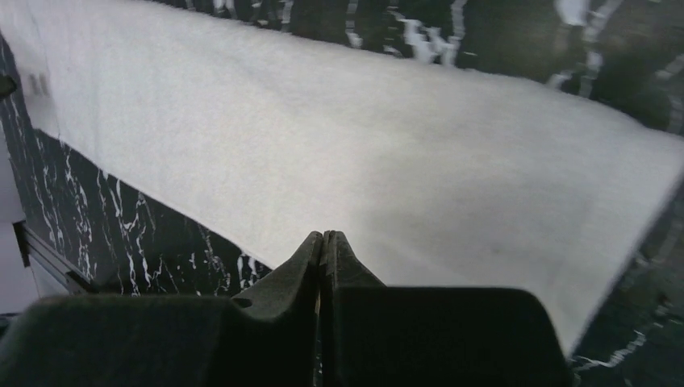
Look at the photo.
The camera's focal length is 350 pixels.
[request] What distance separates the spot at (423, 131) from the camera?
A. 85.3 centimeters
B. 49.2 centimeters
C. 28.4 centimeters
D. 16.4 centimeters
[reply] D
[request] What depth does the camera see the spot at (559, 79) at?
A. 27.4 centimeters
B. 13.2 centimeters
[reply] B
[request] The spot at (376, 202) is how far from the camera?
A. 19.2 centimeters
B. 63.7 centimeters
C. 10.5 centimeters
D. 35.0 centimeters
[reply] A
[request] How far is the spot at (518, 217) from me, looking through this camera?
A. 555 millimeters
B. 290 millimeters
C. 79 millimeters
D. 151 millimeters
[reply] D
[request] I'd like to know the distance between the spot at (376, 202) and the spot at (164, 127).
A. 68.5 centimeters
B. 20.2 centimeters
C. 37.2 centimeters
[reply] B
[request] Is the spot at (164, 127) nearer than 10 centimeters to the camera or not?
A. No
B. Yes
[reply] A
